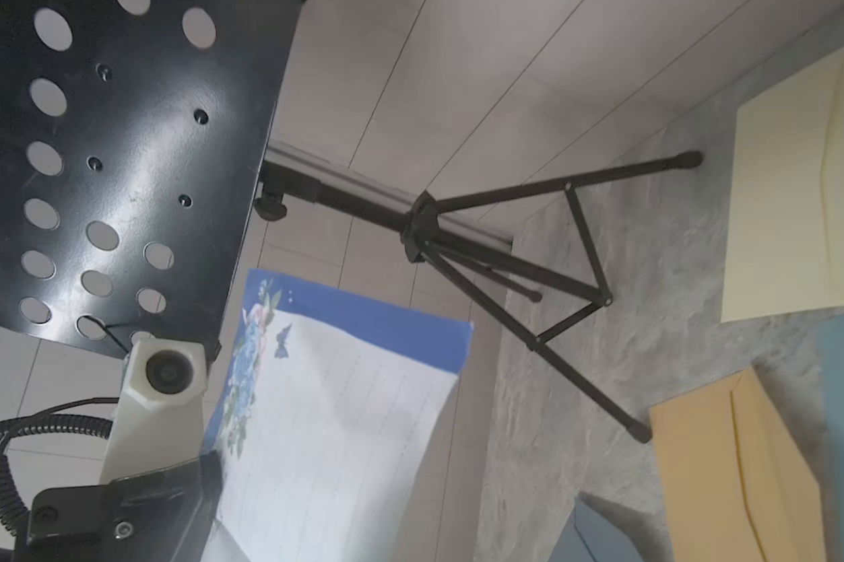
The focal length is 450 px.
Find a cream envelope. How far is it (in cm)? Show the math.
Position in the image: (807, 177)
Edges: (801, 311), (821, 58)
Size in pixels = √((821 − 801)² + (311 − 58)²) = 254 px
Real size ≈ 22.1 cm
Distance = focal length × real size ÷ size in pixels = 450 × 22.1 ÷ 254 = 39.2 cm
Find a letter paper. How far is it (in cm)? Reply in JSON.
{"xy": [344, 407], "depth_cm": 12.3}
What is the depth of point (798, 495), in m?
0.360
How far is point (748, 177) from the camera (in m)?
0.455
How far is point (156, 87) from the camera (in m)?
0.344
